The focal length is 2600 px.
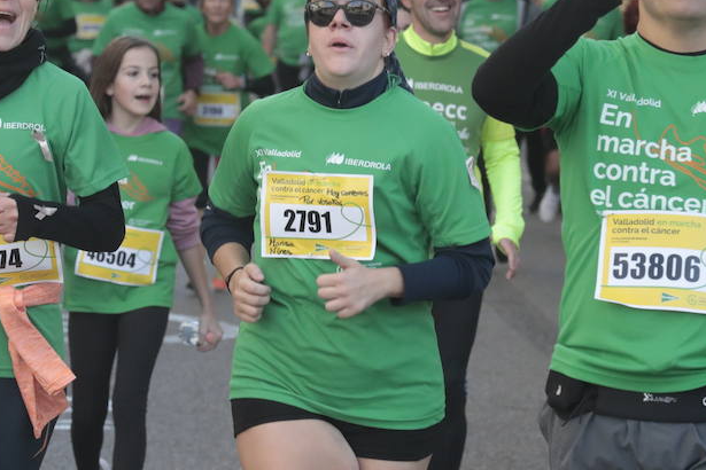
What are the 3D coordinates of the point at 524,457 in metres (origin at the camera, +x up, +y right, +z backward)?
(-0.88, 0.67, -10.20)

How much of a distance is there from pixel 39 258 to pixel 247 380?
628mm

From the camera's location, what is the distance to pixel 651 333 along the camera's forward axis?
4974mm

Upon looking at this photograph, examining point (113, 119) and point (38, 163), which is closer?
point (38, 163)

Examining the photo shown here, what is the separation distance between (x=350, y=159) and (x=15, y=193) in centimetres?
78

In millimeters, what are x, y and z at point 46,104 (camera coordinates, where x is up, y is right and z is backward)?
(293, -688, -5831)

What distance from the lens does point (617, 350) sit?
16.4 ft

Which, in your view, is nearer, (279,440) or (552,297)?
(279,440)

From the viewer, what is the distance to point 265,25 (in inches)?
851

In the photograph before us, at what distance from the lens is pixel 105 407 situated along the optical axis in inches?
333

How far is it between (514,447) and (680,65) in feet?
18.0

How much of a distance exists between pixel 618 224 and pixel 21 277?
149cm

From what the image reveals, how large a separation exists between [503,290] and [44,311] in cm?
998

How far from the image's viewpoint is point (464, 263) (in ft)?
18.2

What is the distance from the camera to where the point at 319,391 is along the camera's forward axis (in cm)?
546

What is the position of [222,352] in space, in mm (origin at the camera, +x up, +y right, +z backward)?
(-584, -649, -12882)

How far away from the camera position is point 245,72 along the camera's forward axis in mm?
15405

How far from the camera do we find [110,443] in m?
10.3

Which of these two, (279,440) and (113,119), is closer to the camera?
(279,440)

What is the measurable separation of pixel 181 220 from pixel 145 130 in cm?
40

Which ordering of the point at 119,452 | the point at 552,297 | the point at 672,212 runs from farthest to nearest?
the point at 552,297 → the point at 119,452 → the point at 672,212

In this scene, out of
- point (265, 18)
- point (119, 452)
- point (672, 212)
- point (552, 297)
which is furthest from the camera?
point (265, 18)

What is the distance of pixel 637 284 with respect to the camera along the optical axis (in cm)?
498
